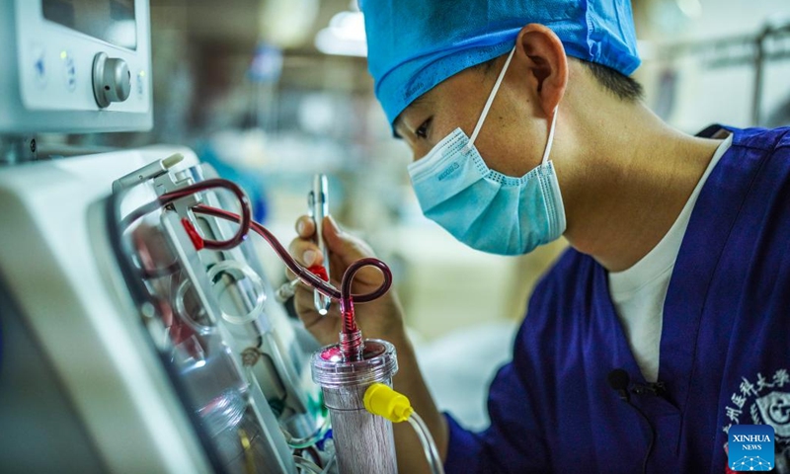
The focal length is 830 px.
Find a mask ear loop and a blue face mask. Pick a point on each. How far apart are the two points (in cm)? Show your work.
Mask ear loop: at (490, 101), depth ≈ 57.5 cm
Blue face mask: at (488, 195), depth ≈ 59.5 cm
Offset across the image ≈ 6.4 cm
Depth offset = 59.5 − 57.5 = 2.0 cm
Distance = √(offset across the image² + depth offset²) = √(6.4² + 2.0²) = 6.7 cm
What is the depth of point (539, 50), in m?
0.56
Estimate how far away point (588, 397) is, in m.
0.63
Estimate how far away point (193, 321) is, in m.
0.43
